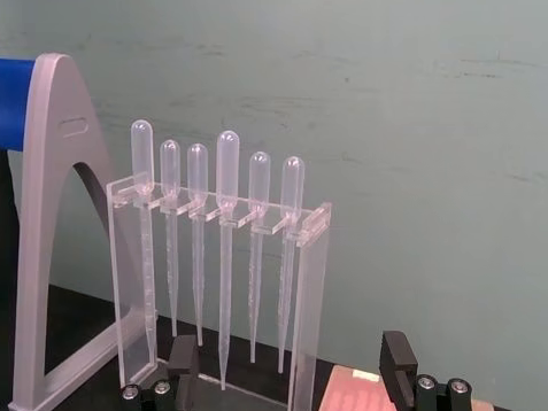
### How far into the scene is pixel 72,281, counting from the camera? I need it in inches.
Approximately 36.5 inches.

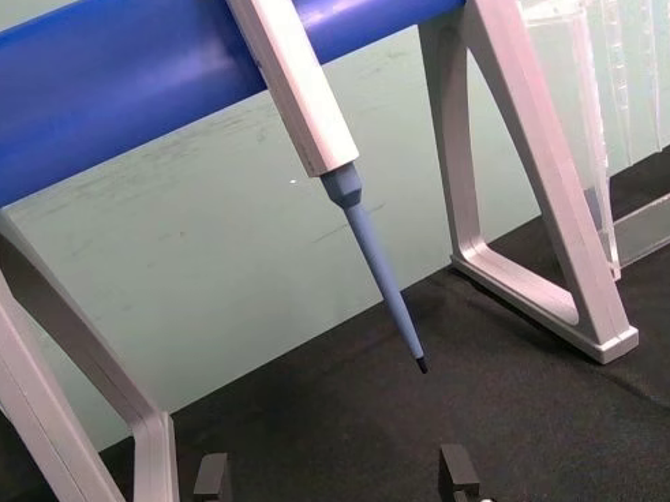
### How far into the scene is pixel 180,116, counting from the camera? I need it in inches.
Approximately 9.9 inches.

